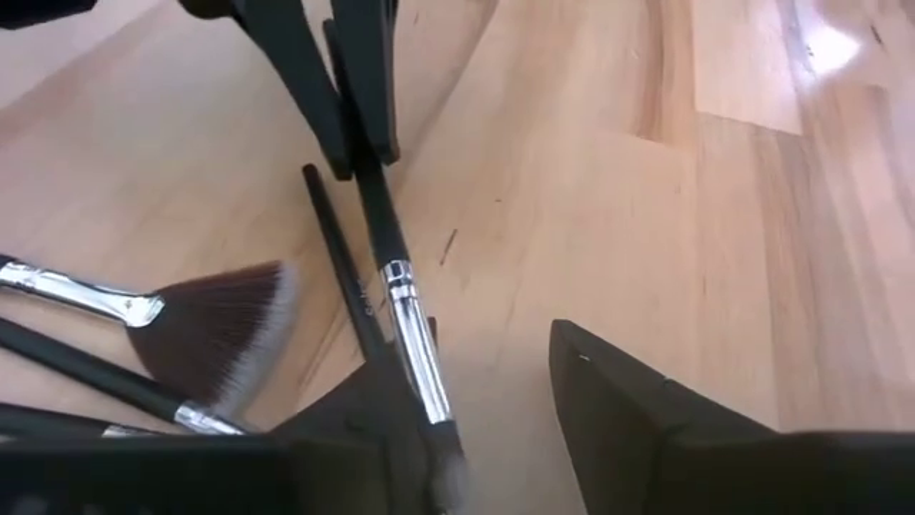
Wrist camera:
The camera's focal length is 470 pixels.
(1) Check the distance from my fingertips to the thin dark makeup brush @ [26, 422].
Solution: 0.106 m
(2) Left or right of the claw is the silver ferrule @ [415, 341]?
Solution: left
